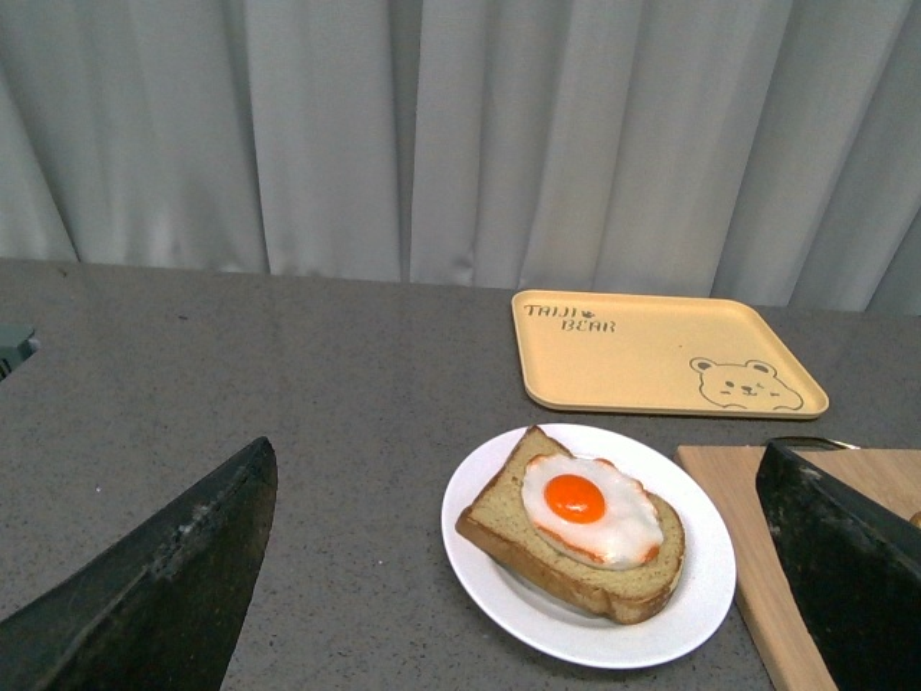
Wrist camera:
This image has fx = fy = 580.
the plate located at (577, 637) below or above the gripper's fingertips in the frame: below
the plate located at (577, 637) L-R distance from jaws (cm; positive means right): 6.0
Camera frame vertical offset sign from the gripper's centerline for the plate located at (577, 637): down
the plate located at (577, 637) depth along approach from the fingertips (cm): 12.9
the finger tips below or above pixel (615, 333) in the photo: below
